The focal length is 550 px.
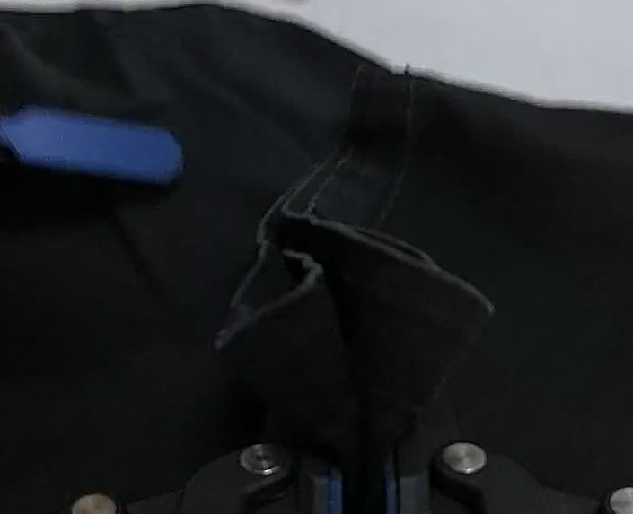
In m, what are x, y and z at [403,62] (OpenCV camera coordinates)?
(0.049, -0.111, 0.300)

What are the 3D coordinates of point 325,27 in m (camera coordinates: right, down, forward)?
(0.004, -0.138, 0.315)

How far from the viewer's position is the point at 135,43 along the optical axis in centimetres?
25.7

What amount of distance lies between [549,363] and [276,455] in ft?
0.39

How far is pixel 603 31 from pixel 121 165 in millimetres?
366

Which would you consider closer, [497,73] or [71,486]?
[71,486]

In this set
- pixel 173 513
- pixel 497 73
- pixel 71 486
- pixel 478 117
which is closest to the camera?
pixel 173 513

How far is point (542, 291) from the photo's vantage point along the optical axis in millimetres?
188

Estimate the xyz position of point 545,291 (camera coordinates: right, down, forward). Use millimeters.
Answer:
(82, 14, 188)

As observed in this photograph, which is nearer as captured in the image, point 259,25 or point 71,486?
point 71,486

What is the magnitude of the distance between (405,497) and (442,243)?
0.448 feet

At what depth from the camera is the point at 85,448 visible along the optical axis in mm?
142

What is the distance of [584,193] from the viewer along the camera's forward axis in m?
0.21

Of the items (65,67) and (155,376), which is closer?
(155,376)

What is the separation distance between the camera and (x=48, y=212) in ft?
0.63

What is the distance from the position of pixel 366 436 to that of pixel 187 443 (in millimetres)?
70

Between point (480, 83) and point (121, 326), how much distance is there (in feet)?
0.77

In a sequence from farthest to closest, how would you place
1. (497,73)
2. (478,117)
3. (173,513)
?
(497,73) > (478,117) > (173,513)

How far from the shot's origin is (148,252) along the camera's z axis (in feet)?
0.59

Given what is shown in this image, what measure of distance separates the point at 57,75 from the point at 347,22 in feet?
0.59

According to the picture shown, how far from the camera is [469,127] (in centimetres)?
23.4

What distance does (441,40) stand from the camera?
0.32 meters

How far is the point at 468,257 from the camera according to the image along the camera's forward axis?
0.20 metres
